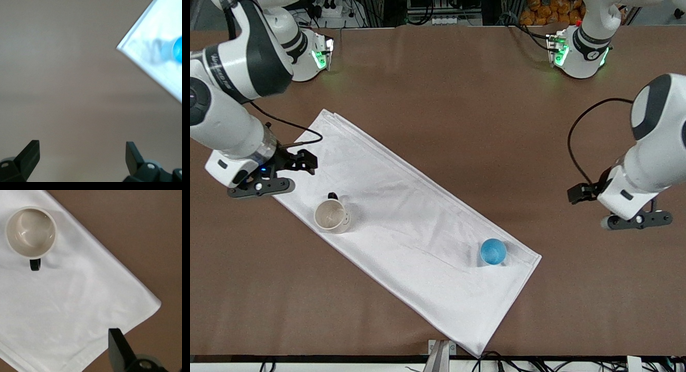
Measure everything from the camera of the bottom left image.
the mug at (32, 231) width: 10.3cm
range to the mug at (32, 231): 46.8cm
